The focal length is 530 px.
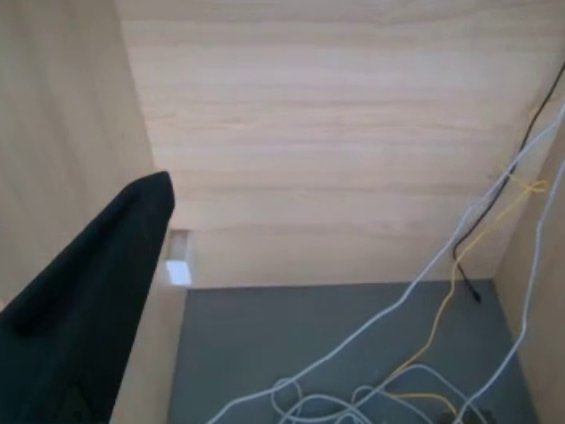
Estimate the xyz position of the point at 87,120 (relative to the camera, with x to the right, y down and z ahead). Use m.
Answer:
(-0.237, -0.110, 0.698)

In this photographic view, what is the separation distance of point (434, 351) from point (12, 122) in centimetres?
93.3

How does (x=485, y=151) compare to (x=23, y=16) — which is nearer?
(x=23, y=16)

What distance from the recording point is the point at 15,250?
1.755 feet

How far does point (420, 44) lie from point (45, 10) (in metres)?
0.525

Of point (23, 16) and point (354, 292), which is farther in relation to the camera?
point (354, 292)

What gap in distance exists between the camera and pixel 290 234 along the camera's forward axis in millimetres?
1149

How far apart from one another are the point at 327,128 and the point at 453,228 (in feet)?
1.282

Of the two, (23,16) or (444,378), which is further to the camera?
(444,378)

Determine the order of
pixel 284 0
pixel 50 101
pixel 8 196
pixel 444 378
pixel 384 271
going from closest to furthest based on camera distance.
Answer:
pixel 8 196 → pixel 50 101 → pixel 284 0 → pixel 444 378 → pixel 384 271

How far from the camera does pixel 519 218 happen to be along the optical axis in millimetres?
1111

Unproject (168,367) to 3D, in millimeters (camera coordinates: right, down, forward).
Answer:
(-222, 314, 1111)

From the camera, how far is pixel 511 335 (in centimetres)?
115.7

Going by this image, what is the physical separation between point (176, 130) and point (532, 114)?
0.625m

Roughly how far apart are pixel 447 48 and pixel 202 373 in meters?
0.797

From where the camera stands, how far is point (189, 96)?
91.1cm

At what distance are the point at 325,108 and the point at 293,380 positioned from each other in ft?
1.857

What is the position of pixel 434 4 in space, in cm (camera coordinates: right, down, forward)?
(22.8, -30.9, 79.2)

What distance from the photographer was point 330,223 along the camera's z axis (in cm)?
112.5

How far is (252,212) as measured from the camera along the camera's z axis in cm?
109.9

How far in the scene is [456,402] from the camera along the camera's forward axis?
1.079 meters

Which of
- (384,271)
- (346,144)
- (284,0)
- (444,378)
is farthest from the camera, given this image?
(384,271)

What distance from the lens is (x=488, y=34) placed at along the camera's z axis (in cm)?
82.4
